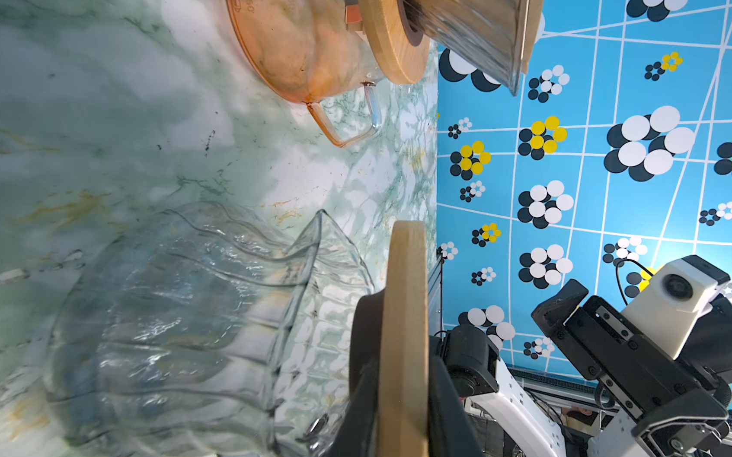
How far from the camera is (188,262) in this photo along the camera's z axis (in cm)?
12.4

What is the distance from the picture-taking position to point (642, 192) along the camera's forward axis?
1.738 ft

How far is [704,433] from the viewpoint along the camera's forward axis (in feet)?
0.659

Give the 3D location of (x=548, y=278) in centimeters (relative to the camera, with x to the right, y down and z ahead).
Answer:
(43.9, 11.1, 65.5)

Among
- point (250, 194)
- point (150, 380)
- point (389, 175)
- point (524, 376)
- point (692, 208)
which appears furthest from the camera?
point (524, 376)

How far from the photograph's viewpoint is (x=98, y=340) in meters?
0.117

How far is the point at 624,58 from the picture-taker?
49.0cm

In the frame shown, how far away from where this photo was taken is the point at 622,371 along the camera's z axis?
259 millimetres

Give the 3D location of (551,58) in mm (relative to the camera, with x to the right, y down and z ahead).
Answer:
(393, -337, 546)

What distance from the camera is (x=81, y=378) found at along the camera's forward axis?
11.8 centimetres

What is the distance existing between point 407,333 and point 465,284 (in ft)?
2.402

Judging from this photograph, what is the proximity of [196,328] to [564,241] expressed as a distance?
2.370ft

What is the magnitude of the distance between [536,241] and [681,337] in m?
0.440

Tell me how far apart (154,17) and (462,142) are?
2.077ft

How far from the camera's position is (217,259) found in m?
0.126

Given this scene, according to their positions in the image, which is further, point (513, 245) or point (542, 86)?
point (513, 245)

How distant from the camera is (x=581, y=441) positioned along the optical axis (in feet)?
1.540

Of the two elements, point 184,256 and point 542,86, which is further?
point 542,86

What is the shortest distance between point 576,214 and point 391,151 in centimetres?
47.7

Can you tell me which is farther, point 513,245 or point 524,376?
point 524,376

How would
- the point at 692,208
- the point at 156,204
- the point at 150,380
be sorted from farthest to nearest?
the point at 692,208
the point at 156,204
the point at 150,380

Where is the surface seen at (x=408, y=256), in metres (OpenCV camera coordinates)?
(0.014, 0.008, 0.089)

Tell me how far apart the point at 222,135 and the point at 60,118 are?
2.57 inches
